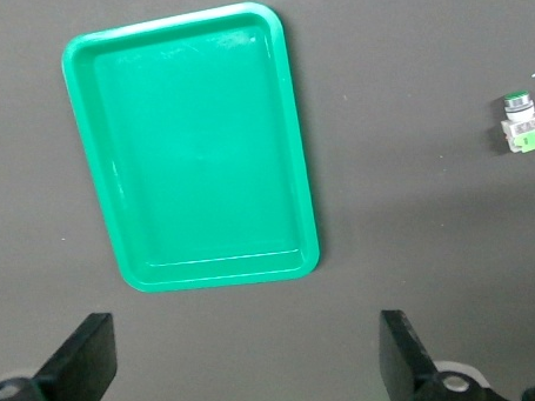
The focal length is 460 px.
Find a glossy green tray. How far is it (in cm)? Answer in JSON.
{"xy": [184, 100], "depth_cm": 55.1}
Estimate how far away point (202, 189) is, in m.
0.58
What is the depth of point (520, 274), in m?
0.56
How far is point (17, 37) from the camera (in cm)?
55.5
